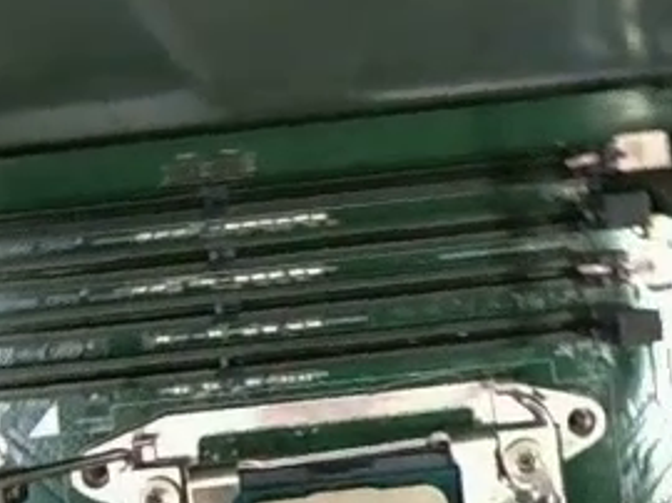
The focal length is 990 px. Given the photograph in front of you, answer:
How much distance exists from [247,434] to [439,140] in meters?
0.067

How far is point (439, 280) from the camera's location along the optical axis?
7.43 inches

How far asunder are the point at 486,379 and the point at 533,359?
0.010 metres

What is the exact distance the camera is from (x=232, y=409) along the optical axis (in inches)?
7.43

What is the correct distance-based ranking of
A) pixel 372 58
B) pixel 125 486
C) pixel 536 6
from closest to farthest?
pixel 536 6 → pixel 372 58 → pixel 125 486

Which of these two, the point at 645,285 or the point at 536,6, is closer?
the point at 536,6

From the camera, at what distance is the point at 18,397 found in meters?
0.188

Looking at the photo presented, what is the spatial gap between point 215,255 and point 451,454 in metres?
0.058

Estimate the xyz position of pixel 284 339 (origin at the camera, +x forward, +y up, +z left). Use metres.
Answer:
(0.189, -0.017, 0.010)

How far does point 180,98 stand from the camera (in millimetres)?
163

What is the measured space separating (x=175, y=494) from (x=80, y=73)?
0.083 m

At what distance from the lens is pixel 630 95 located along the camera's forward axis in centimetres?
19.1

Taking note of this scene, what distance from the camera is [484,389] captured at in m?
0.190

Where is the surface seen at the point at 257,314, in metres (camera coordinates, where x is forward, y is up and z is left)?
(0.189, -0.012, 0.015)

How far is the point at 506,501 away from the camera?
0.186 meters

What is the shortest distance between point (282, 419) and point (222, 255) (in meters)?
0.033

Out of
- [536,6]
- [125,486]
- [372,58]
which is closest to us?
[536,6]

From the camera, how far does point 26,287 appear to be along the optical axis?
7.36 inches

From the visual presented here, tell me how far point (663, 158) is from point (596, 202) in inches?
0.55

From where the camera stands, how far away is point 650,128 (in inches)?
7.52

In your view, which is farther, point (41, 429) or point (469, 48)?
point (41, 429)

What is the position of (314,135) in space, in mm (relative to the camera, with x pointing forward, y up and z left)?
(189, 22, 4)

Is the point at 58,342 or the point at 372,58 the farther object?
the point at 58,342
